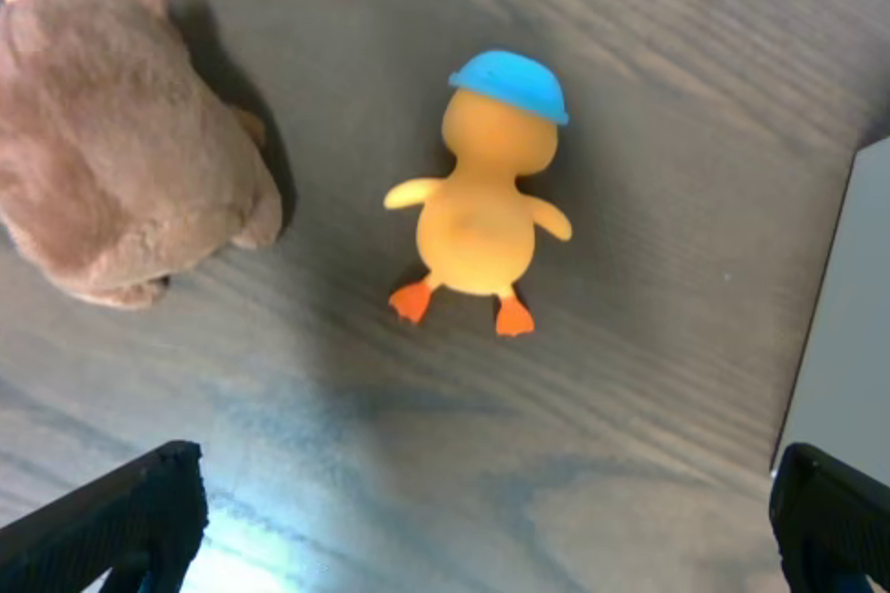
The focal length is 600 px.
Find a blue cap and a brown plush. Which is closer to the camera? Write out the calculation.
Blue cap: at (499, 74), depth ~ 24.1 cm
Brown plush: at (129, 180), depth ~ 18.1 cm
Depths: 18.1 < 24.1
Closer: brown plush
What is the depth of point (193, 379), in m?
0.240
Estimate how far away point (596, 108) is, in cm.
30.3
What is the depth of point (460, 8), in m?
0.298
